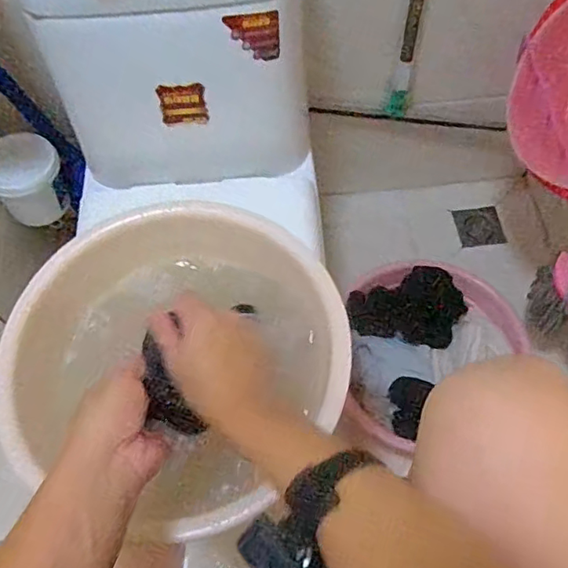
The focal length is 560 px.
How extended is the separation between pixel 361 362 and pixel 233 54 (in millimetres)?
587

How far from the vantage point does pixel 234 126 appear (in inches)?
35.27

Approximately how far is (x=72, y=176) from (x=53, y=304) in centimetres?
47.9

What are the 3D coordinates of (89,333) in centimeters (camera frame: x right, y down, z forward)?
(-23.0, 5.9, 65.7)

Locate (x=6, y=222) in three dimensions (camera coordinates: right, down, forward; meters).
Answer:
(-0.516, -0.115, 1.036)

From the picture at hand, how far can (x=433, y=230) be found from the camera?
53.06 inches

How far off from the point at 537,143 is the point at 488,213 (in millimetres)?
415

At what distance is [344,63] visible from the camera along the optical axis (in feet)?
3.313

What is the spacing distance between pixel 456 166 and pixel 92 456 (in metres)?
1.131

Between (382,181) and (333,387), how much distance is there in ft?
2.899

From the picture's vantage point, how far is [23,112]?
3.148 ft

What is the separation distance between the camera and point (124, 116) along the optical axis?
2.707 feet

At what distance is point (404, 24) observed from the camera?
97.9 cm

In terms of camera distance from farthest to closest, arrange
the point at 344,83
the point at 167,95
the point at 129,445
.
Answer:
the point at 344,83 > the point at 167,95 > the point at 129,445

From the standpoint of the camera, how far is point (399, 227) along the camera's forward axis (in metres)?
1.361

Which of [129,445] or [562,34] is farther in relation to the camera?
[562,34]

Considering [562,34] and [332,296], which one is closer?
[332,296]

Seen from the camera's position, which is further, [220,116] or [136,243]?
[220,116]

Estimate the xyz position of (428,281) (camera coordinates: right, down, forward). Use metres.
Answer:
(0.283, -0.005, 1.087)

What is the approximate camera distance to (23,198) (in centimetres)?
101.3

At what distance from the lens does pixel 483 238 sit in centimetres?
131.5

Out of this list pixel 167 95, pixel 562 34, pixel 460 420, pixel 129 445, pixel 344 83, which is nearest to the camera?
pixel 460 420

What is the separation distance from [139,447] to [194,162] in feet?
1.952
